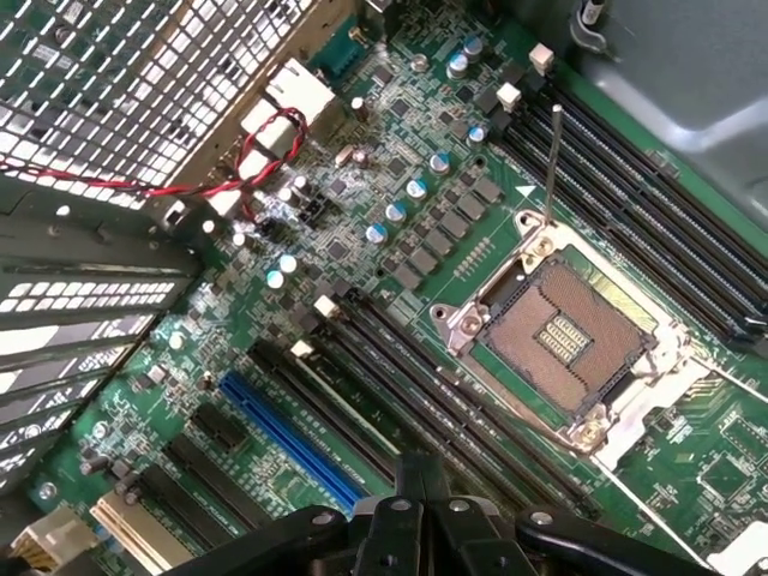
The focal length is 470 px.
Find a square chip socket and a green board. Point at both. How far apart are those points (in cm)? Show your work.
Square chip socket: at (564, 342), depth ~ 20.8 cm
Green board: at (396, 157), depth ~ 21.3 cm
Difference in the image plane ~ 11.1 cm
Depth difference = 21.3 - 20.8 = 0.5 cm
Straight-line distance = sqrt(difference in the image plane**2 + depth difference**2) = sqrt(11.1**2 + 0.5**2) = 11.1 cm
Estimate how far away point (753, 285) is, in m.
0.199
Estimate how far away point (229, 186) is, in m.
0.199
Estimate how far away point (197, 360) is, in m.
0.224
